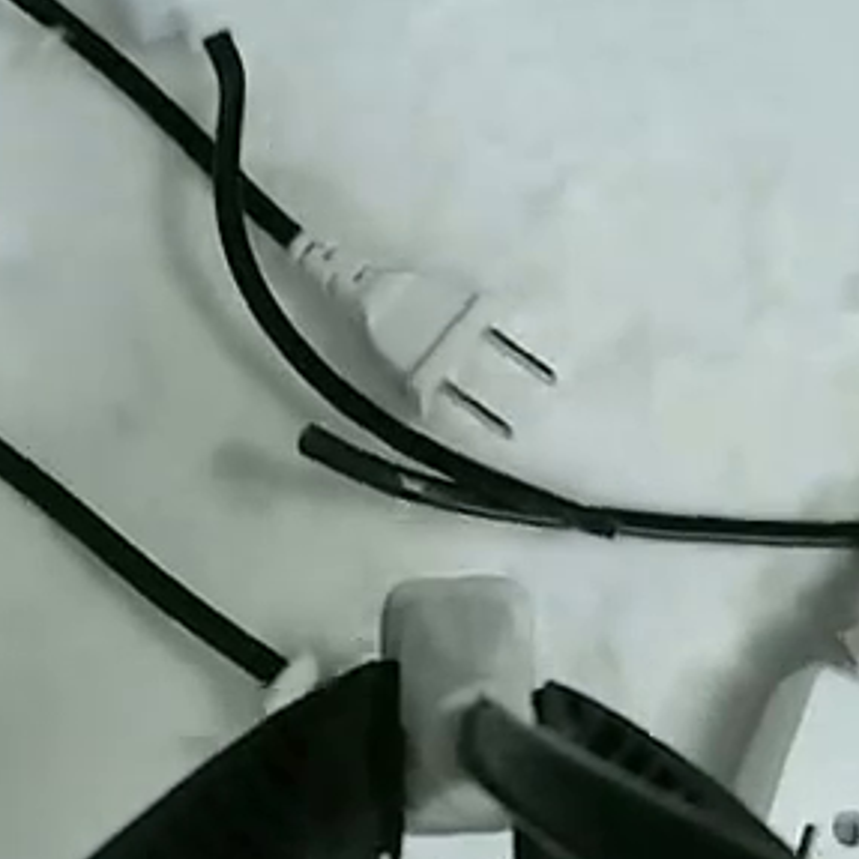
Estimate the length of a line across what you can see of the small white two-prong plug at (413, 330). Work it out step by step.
Physical size ≈ 2.1 cm
Opposite edges: (380, 358), (469, 287)
Size in the image = √((469 - 380)² + (358 - 287)²) = 114 px
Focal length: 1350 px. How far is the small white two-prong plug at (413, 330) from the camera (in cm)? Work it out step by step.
Distance = focal length · physical size / size in the image = 1350 · 2.1 / 114 = 24.9 cm
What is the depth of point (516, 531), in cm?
23.3
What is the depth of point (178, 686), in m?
0.219
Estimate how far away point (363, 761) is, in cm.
11.8
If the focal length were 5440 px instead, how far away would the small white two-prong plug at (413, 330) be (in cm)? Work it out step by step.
Distance = focal length · physical size / size in the image = 5440 · 2.1 / 114 = 100.2 cm
